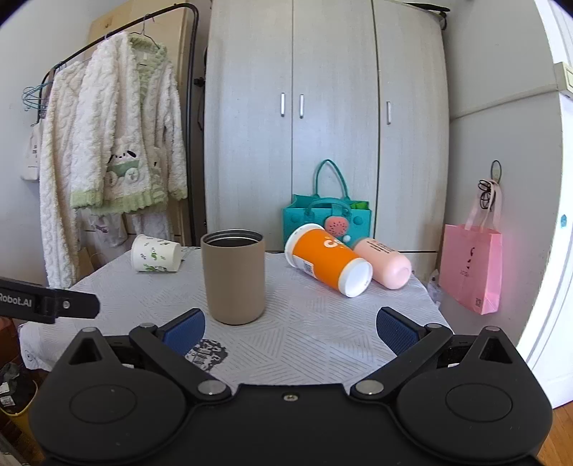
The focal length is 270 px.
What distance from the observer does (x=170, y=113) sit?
845 mm

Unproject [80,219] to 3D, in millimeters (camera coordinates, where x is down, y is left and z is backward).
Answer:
(-175, 1201, -1174)

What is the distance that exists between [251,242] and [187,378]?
265 millimetres

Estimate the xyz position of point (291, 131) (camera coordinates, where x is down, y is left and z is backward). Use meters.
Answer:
(-0.457, -0.005, -0.959)

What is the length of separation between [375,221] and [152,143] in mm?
927

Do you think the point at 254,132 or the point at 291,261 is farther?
the point at 254,132

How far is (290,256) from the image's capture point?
0.451m

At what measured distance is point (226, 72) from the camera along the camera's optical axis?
867 mm

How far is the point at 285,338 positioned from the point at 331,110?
3.038 ft

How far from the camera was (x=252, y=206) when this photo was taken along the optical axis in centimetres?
104.9

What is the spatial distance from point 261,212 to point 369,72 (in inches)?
29.37

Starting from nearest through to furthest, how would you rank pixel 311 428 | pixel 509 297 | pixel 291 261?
pixel 311 428 < pixel 291 261 < pixel 509 297

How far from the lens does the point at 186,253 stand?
52.8 centimetres

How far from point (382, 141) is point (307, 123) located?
31.4 cm

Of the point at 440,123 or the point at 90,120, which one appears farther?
the point at 440,123

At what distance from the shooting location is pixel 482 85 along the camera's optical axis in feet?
2.160

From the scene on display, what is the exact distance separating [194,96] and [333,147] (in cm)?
77.8

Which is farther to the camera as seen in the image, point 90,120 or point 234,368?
point 90,120

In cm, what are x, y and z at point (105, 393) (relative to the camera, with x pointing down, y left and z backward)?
(3.5, 4.5, -4.6)

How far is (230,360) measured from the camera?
25.2 cm

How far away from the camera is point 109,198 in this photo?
67.4 cm

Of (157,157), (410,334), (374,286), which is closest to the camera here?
(410,334)

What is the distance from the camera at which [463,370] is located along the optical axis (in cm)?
5.5
